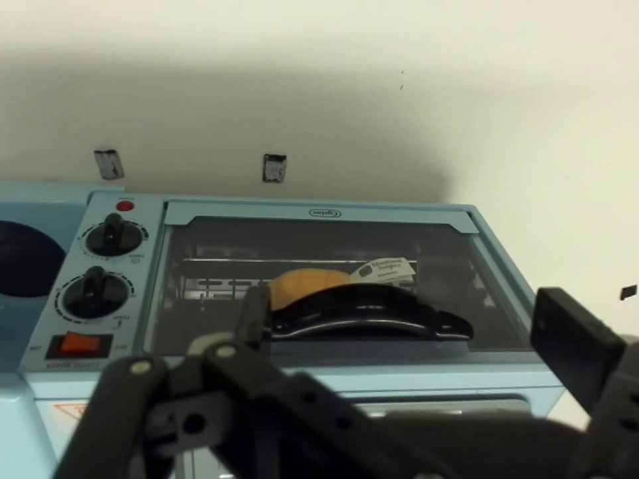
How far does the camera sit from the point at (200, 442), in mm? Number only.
116
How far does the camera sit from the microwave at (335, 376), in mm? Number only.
263
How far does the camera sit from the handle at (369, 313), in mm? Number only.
270
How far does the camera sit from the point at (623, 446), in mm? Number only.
80
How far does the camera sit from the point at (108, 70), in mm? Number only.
353
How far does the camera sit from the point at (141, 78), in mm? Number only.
359
